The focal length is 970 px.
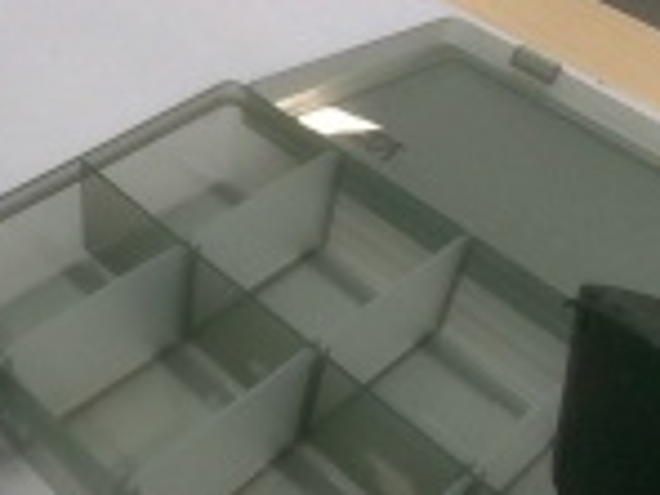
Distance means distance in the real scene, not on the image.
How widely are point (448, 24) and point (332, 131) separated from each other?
92 millimetres

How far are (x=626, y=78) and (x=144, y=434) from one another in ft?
0.992

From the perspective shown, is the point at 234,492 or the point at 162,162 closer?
the point at 234,492

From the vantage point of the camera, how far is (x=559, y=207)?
14.34 inches

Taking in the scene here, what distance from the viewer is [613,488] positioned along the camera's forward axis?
0.093m

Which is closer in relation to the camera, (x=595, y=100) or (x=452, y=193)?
(x=452, y=193)

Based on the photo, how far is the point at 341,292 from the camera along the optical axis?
1.043 feet

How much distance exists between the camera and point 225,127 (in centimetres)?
32.7

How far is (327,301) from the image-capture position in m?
0.314

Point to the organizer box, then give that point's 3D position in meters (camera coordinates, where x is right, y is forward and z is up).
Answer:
[341,412], at (0.002, 0.253, -0.043)

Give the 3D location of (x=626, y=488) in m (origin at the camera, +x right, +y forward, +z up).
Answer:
(0.026, 0.091, -0.022)

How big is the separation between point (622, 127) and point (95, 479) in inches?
10.39

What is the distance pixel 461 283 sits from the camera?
0.965ft

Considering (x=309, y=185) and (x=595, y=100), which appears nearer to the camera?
(x=309, y=185)

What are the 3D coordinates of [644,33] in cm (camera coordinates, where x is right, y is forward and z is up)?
(14.8, 50.1, 10.3)

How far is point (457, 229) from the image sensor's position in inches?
11.29

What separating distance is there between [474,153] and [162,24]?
146mm

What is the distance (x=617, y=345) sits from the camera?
0.306ft
